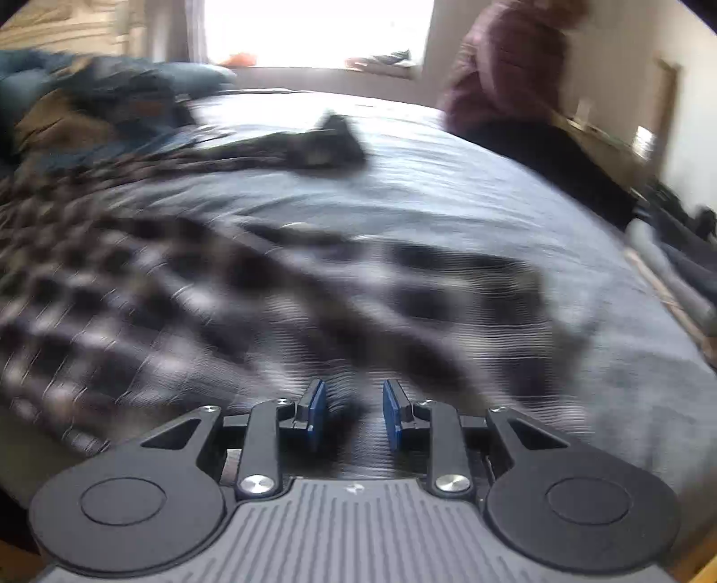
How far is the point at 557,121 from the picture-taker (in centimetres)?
64.3

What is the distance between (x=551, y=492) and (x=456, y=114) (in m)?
1.041

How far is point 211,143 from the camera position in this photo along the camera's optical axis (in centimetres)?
55.5

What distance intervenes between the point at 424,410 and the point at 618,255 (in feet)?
1.672

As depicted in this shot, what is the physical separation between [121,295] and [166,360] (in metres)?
0.084

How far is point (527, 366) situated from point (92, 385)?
0.283 m

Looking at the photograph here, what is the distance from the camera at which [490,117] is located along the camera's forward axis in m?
0.781

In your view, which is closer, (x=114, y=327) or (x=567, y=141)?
(x=114, y=327)

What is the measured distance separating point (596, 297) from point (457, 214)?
19.2 centimetres

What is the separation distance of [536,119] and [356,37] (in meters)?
2.259

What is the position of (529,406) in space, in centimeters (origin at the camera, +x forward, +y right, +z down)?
(18.3, 10.8, 6.2)

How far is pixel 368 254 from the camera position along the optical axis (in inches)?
11.15

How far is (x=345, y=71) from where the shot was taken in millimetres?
1845

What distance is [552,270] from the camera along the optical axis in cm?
31.5

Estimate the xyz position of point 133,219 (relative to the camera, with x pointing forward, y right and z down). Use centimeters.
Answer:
(29.9, -24.1, -9.4)

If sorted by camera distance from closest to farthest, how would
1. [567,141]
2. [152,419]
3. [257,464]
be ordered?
[257,464], [152,419], [567,141]

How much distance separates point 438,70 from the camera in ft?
5.719

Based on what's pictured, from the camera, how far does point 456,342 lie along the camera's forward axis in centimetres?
21.7

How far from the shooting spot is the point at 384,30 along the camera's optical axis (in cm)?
205.6

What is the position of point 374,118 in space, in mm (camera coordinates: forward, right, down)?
(896, 58, -562)

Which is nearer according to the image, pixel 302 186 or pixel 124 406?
pixel 124 406

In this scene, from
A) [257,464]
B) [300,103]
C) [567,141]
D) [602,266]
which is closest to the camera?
[257,464]

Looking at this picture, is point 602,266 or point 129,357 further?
point 602,266
